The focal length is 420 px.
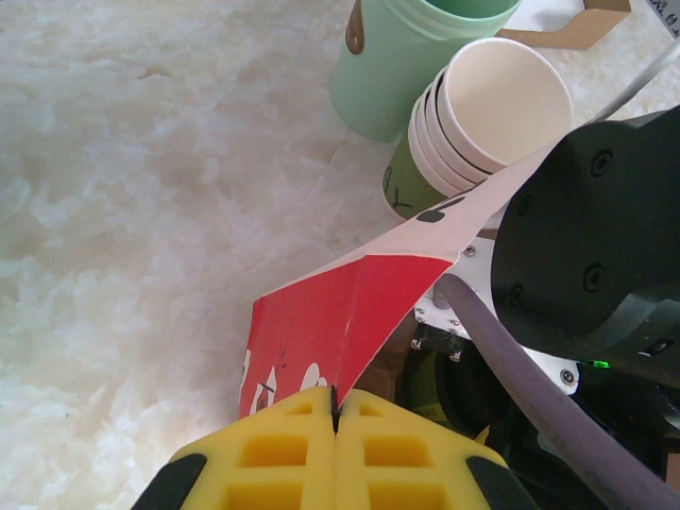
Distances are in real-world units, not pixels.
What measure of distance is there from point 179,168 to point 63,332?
157mm

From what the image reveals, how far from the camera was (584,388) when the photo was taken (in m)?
0.17

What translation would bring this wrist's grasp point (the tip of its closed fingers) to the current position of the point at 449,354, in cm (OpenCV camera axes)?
(5.9, 1.4, 11.8)

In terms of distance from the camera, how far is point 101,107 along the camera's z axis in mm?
355

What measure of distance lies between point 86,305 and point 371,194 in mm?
255

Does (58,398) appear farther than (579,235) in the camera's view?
Yes

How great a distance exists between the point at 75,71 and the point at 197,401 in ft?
0.98

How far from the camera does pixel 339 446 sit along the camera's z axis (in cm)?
6.7

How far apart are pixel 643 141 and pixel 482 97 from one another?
0.20 meters

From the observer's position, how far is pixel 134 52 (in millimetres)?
372

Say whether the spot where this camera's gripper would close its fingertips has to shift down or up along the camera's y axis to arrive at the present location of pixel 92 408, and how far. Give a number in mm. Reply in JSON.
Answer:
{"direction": "down", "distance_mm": 76}

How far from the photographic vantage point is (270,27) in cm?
40.7

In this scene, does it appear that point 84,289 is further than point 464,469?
Yes

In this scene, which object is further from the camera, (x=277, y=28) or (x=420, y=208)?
(x=277, y=28)

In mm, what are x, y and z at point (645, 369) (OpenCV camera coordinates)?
(72, 25, 95)

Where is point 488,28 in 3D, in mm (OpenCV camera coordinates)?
(101, -149, 268)

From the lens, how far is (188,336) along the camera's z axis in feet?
1.08

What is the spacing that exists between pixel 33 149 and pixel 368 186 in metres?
0.28

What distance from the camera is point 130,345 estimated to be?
320 mm

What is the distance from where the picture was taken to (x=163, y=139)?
0.36 metres

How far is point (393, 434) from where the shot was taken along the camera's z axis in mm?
72

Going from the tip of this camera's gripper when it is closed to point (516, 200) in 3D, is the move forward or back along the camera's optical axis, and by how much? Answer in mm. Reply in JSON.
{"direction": "forward", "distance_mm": 29}

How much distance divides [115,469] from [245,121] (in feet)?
0.98

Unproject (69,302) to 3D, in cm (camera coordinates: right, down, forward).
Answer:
(-20.2, 3.3, 31.7)

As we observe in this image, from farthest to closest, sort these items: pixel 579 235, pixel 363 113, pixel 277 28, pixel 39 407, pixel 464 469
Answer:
pixel 277 28
pixel 363 113
pixel 39 407
pixel 579 235
pixel 464 469

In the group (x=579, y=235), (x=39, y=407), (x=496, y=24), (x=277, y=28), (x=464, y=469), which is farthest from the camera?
(x=277, y=28)

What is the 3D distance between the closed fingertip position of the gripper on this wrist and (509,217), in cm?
7.7
